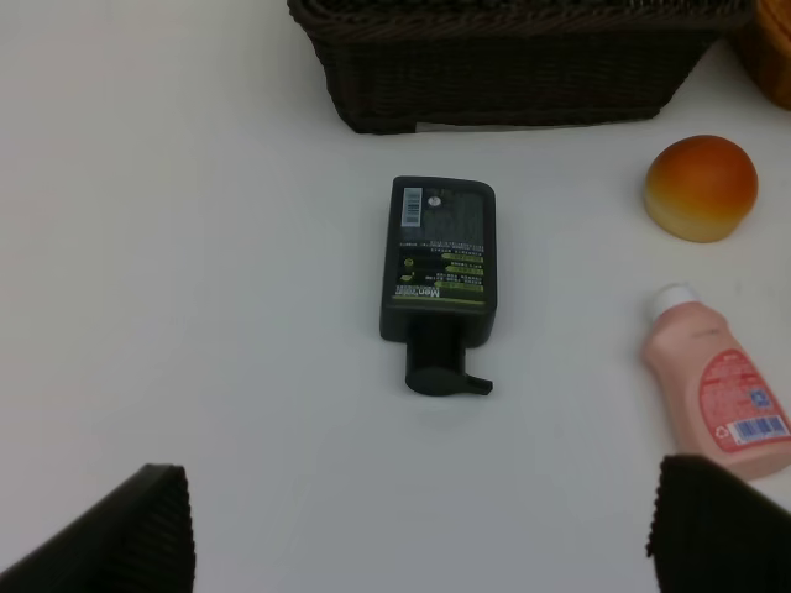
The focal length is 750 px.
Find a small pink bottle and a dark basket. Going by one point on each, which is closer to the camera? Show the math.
Small pink bottle: at (726, 413), depth ≈ 37.7 cm
Dark basket: at (408, 62), depth ≈ 46.9 cm
Compare the depths: 37.7 < 46.9
Answer: small pink bottle
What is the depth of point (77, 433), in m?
0.387
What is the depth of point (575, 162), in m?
0.523
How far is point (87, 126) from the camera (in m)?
0.512
